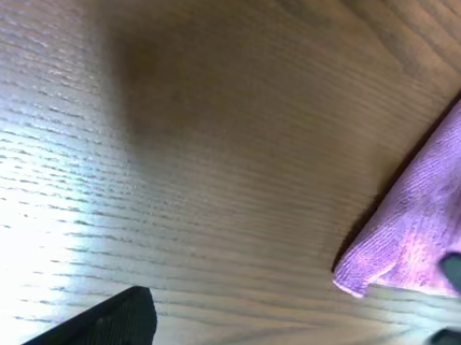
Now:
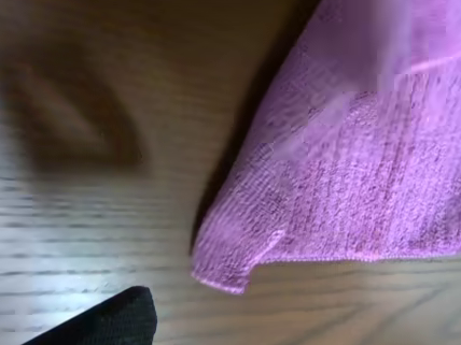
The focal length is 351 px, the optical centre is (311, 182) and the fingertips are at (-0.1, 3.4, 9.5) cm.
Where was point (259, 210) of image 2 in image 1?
[385, 249]
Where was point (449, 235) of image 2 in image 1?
out of view
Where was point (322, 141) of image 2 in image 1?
[419, 211]
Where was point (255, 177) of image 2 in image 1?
[388, 230]
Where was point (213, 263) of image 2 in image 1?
[349, 277]
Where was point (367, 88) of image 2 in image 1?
[449, 184]
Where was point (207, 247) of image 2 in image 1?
[347, 266]
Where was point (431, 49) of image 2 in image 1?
out of view
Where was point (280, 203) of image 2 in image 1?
[397, 247]
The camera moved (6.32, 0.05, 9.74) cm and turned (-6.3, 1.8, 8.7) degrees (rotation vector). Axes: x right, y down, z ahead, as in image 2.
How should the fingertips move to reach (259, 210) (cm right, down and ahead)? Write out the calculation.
In image 1: (385, 249)
Lens distortion: small
Corrected for the turn = (385, 249) rotated by (6.3, -1.8, -8.7) degrees = (379, 199)
Disparity in x = 379 - 259 = 120 px
Pixels from centre = 379 - 311 = 68 px
Depth = (focal length · move right - pixels from centre · move ahead) / disparity = (351 · 6.32 - 68 · 9.74) / 120 = (2218.32 - 662.32) / 120 = 1556 / 120 = 13.0 cm
Right of the camera = (x - centre x) · depth / focal length = (259 - 311) · 13.0 / 351 = -1.9 cm
Down from the camera = (y - centre y) · depth / focal length = (210 - 182) · 13.0 / 351 = 1.0 cm
Offset = (right, down, depth) - fingertips = (-1.9, 1.0, 13.0) - (-0.1, 3.4, 9.5) = (-1.8, -2.4, 3.5) cm
Between the fingers? no
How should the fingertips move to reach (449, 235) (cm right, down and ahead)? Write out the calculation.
In image 1: out of view, so can't triangulate
Estimated depth ≈ 22.6 cm
Right of the camera = (x - centre x) · depth / focal length = (449 - 311) · 22.6 / 351 = 8.9 cm
Down from the camera = (y - centre y) · depth / focal length = (235 - 182) · 22.6 / 351 = 3.4 cm
Offset = (right, down, depth) - fingertips = (8.9, 3.4, 22.6) - (-0.1, 3.4, 9.5) = (9.0, 0.0, 13.1) cm
Between the fingers? no
